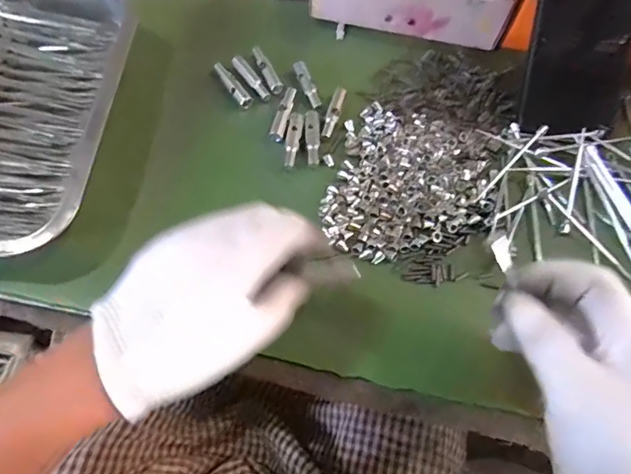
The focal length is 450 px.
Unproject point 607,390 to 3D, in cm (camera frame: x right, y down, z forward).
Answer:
(13.4, 7.1, 20.6)

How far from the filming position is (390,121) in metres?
0.38

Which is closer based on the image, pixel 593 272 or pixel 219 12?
pixel 593 272

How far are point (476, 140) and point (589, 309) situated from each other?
0.611 ft

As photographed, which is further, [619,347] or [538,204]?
[538,204]

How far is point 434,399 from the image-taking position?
0.30m

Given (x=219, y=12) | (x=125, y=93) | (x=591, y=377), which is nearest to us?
(x=591, y=377)

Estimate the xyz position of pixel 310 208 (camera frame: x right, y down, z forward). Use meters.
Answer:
(-0.004, -0.022, 0.348)

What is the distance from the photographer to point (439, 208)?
1.130 feet

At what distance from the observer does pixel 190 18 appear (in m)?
0.42

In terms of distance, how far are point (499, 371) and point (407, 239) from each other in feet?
0.36

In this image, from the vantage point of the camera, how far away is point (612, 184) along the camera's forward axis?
350 mm

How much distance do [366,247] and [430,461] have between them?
0.711 ft

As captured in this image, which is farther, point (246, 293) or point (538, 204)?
point (538, 204)

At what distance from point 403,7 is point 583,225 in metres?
0.24

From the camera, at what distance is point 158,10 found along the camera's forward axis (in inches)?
16.24

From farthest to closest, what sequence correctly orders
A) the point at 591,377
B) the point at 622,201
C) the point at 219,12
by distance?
1. the point at 219,12
2. the point at 622,201
3. the point at 591,377

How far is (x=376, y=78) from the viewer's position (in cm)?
39.7

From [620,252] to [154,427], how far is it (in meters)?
0.41

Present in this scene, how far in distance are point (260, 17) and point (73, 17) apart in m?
0.17

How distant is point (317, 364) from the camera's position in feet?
1.00

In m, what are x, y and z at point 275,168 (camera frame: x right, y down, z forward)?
(-0.032, -0.055, 0.360)

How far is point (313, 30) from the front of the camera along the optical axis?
425 mm
